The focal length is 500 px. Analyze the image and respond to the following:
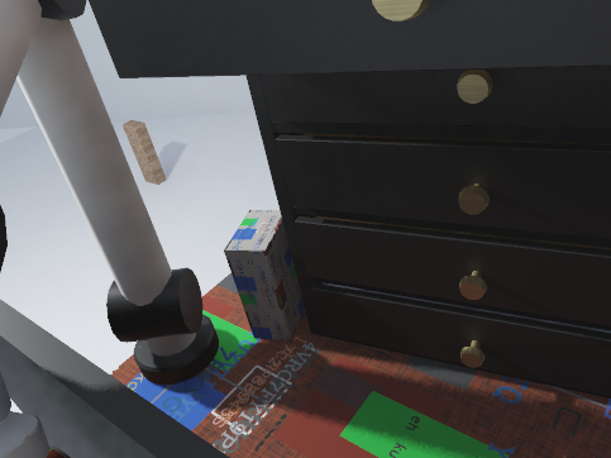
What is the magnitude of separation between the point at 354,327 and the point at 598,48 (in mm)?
502

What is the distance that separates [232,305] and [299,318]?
0.127m

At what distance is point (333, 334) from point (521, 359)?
24.8 centimetres

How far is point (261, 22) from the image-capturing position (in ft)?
0.942

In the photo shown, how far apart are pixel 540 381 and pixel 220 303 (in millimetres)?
495

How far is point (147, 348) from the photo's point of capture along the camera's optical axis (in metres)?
0.731

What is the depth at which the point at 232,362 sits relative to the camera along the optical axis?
0.725m

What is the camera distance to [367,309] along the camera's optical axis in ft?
2.101

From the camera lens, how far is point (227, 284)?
34.65 inches

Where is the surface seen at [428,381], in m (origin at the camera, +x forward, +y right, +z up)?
(0.633, 0.156, -0.195)

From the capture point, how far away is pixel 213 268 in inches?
91.11

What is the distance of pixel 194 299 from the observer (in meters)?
0.709

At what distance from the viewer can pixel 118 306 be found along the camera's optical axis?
0.664 metres

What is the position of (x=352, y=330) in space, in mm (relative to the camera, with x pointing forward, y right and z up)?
(678, 63, -139)

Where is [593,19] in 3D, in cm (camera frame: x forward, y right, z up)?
(21.6, 12.5, 9.1)

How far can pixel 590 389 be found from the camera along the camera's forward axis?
0.554m

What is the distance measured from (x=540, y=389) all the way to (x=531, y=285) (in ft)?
0.544
